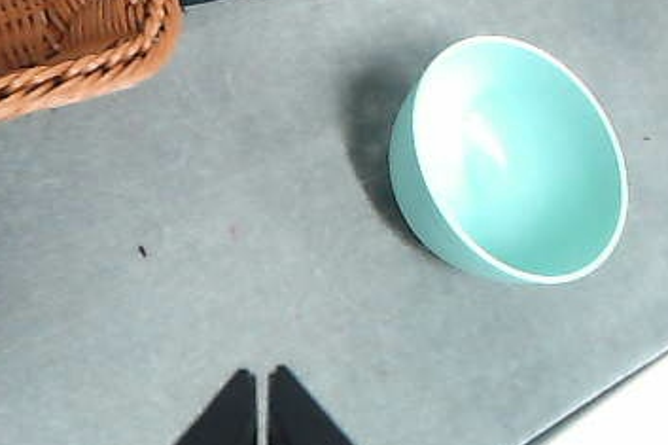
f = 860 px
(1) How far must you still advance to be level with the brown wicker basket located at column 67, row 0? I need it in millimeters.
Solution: Counting only the direction the gripper points, the brown wicker basket located at column 67, row 0 is ahead of the jaw tips by 263 millimeters.
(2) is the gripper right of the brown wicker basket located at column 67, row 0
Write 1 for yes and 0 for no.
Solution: 1
